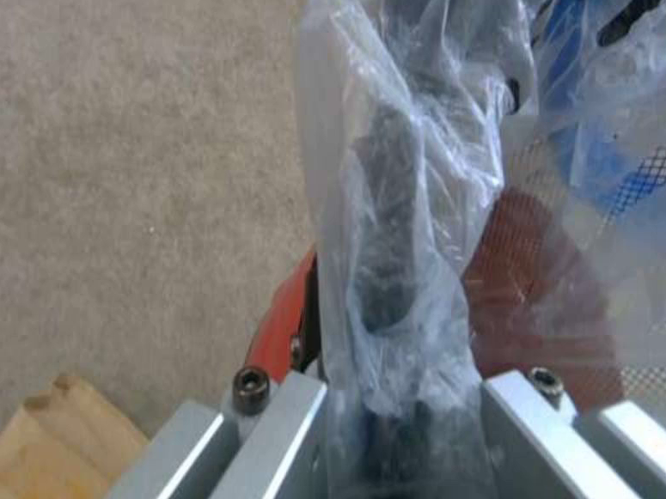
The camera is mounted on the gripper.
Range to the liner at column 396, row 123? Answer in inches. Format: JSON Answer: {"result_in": 3.5}
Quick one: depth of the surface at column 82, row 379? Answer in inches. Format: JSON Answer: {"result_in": 14.4}
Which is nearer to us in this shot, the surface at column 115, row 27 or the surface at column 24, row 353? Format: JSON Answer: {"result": "surface at column 24, row 353"}
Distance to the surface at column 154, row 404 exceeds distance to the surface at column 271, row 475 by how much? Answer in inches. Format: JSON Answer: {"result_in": 13.4}
